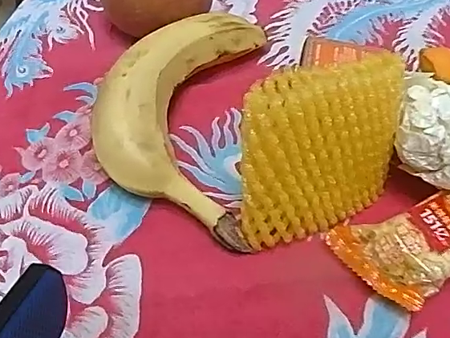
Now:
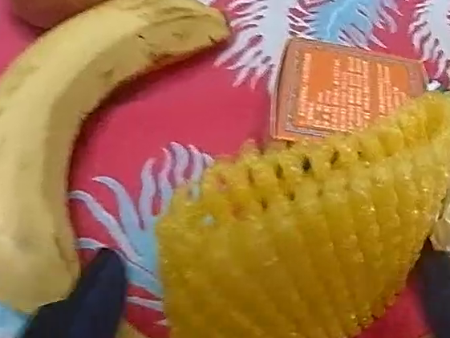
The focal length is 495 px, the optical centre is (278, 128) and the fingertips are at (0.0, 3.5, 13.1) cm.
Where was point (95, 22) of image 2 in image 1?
[181, 28]
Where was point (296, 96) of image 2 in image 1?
[312, 66]
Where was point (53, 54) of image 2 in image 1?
[156, 45]
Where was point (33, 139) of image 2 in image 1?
[147, 91]
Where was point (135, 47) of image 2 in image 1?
[207, 45]
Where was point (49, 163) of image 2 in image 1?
[157, 106]
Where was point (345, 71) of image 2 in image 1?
[341, 54]
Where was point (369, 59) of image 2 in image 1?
[357, 49]
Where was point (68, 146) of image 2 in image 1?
[167, 102]
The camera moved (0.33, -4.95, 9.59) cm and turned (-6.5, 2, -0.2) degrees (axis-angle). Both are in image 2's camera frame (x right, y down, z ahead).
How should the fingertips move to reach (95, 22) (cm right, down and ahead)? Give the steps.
In image 1: (181, 28)
Lens distortion: too large to triangulate
Estimated depth ≈ 17.3 cm
Right of the camera ≈ -6.8 cm
Down from the camera ≈ -4.0 cm
From the fingertips = (right, down, depth) - fingertips = (-6.8, -4.0, 17.3) - (0.0, 3.5, 13.1) = (-6.8, -7.5, 4.2) cm
If I closed now, would that point be between the fingertips? no
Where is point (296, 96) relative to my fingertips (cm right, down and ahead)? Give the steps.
In image 1: (312, 66)
Lens distortion: small
Corrected for the turn = (312, 66) rotated by (6.5, -2, 0.2) degrees = (296, 8)
Shift in y = 8 - 96 = -88 px
Pixels from centre = 8 - 128 = -120 px
Depth = (focal length × move down - pixels from centre × move ahead) / shift = (495 × (-4.95) - (-120) × 9.59) / (-88) = (-2450.25 - (-1150.8)) / (-88) = -1299.45 / (-88) = 14.8 cm
Right of the camera = (x - centre x) × depth / focal length = (296 - 278) × 14.8 / 495 = 0.5 cm
Down from the camera = (y - centre y) × depth / focal length = (96 - 128) × 14.8 / 495 = -1.0 cm
From the fingertips = (right, down, depth) - fingertips = (0.5, -1.0, 14.8) - (0.0, 3.5, 13.1) = (0.5, -4.5, 1.7) cm
If I closed now, would that point be between the fingertips? no
